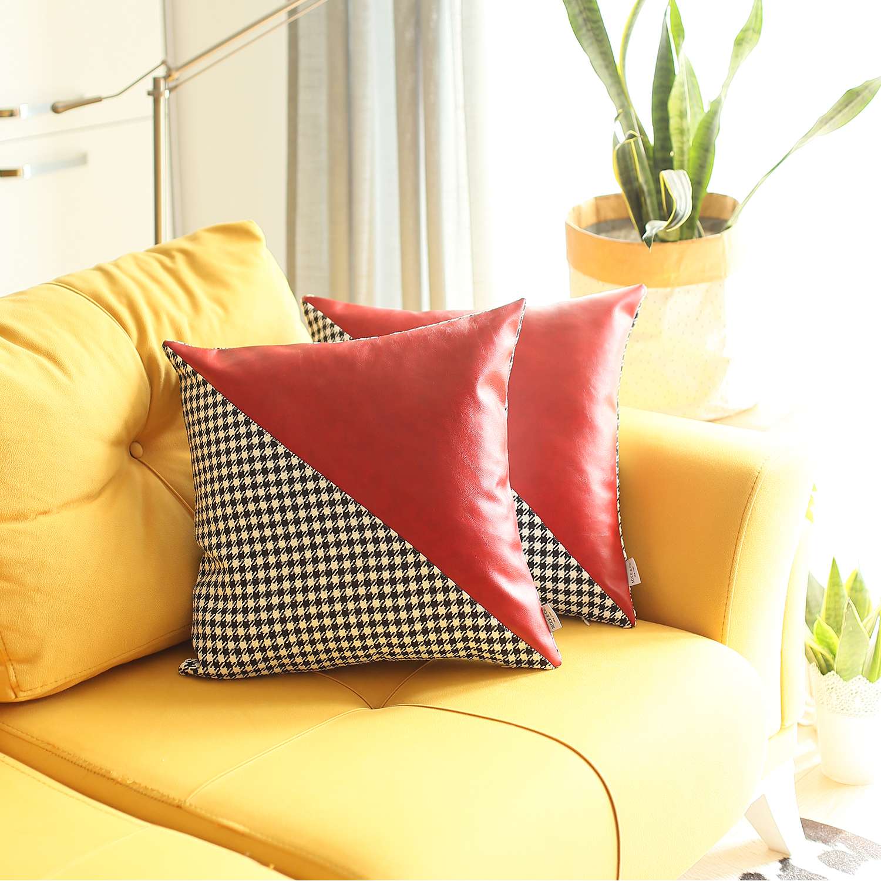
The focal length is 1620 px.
> In this image, is the yellow sofa armrest located at [720, 541] narrower than 0.4m? Return JSON.
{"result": true}
> Length of the plant pot located at [673, 309] (longest side) in m? Return JSON.
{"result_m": 0.40}
> Estimate depth: the yellow sofa armrest located at [720, 541]. [m] Return JSON.
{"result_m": 2.05}
